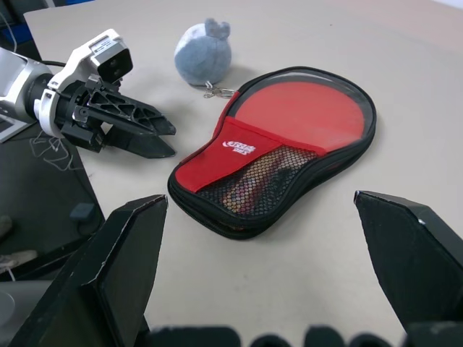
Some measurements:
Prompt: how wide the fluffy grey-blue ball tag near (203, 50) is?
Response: 7.5 cm

